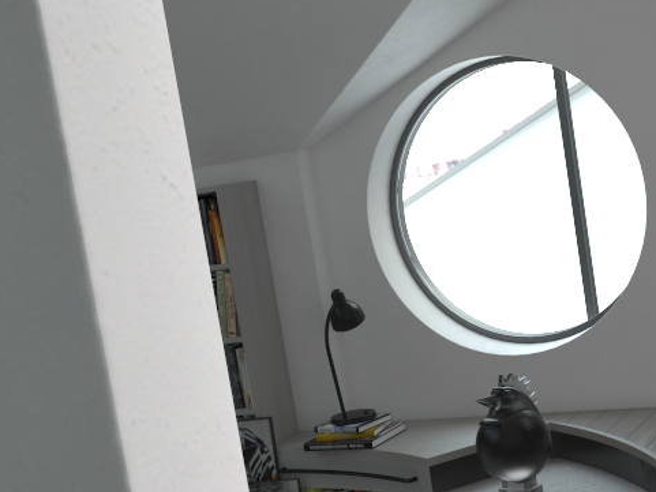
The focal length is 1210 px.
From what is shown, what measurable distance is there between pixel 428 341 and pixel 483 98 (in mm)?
32032

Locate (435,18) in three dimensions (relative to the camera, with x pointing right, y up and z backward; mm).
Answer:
(481, 1008, -5409)

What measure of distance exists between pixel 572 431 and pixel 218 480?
4635 millimetres

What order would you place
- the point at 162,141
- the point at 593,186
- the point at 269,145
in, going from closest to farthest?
the point at 162,141
the point at 269,145
the point at 593,186

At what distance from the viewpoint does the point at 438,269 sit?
26633 mm

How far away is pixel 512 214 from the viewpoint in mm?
26139

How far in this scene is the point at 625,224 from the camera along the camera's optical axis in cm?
4190

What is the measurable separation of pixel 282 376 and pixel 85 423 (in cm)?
549

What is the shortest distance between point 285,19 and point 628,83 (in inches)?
62.4

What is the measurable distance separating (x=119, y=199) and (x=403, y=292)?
5309 mm

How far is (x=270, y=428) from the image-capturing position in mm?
6130

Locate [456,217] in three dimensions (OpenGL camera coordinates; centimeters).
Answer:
(282, 63, -2651)

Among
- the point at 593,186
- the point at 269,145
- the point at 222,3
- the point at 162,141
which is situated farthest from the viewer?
the point at 593,186

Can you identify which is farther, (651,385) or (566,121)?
(566,121)

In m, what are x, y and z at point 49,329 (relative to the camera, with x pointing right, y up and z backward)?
(-0.21, -0.06, -0.93)

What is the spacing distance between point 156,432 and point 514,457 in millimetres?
4001

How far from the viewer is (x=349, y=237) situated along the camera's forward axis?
6331 millimetres

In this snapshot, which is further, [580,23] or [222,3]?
[580,23]

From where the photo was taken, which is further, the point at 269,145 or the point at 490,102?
the point at 490,102

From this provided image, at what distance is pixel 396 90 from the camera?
6.09 m

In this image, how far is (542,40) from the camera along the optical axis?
5.68 metres

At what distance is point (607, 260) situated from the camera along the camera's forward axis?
138 feet

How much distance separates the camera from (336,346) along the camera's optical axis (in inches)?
251
